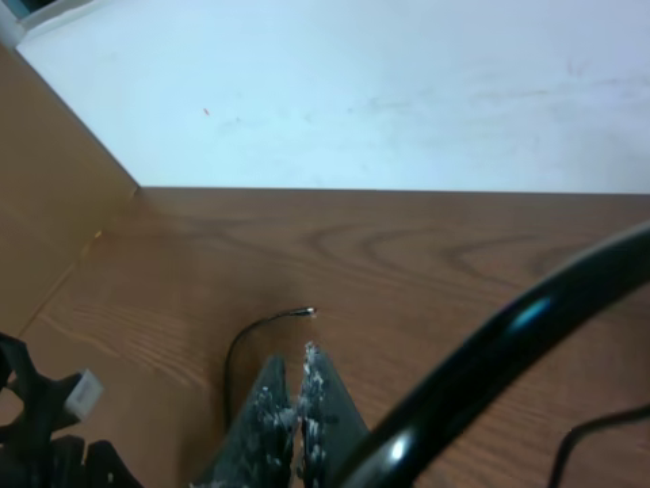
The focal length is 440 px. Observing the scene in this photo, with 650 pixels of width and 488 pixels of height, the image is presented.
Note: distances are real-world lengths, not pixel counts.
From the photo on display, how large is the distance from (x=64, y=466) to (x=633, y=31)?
556 millimetres

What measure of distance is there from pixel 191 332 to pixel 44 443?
311 millimetres

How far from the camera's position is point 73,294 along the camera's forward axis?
796mm

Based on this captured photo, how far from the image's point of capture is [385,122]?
0.547 meters

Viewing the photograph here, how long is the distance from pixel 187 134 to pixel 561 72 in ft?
1.799

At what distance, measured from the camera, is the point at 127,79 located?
0.678 metres

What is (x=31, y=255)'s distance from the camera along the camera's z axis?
2.636 feet

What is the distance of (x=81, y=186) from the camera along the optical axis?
866mm

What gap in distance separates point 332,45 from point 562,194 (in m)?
0.319

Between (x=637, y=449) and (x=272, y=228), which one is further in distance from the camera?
(x=272, y=228)

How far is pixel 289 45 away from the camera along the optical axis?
0.512 metres

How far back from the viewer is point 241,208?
765 millimetres

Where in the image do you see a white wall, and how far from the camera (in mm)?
[400,94], 508 mm

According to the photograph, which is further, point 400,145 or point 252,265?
point 252,265

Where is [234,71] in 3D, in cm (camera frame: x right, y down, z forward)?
(-12.1, -23.2, 57.8)

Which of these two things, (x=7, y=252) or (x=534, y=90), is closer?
(x=534, y=90)

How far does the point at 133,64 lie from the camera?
2.125 ft

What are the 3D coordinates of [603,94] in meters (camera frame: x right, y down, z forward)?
(0.255, -0.138, 0.425)

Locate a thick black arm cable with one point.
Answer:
(507, 338)
